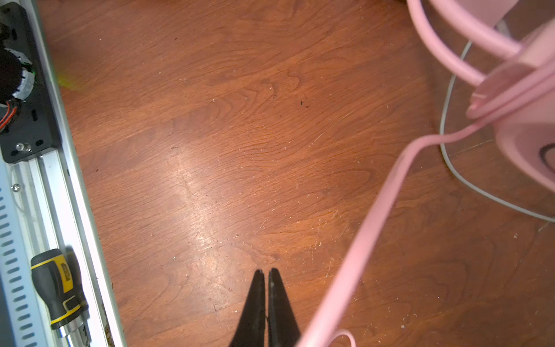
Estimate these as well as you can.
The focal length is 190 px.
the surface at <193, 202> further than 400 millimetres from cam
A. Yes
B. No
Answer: B
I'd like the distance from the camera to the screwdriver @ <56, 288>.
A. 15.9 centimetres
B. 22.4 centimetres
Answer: B
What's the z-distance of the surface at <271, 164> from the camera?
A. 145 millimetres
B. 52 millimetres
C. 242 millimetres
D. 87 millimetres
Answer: C
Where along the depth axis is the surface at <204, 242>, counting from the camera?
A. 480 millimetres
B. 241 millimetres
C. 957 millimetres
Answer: B
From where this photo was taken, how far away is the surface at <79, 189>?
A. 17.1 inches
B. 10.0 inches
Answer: B
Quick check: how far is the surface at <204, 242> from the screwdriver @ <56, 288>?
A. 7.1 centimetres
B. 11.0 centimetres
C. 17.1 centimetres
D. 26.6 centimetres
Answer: C
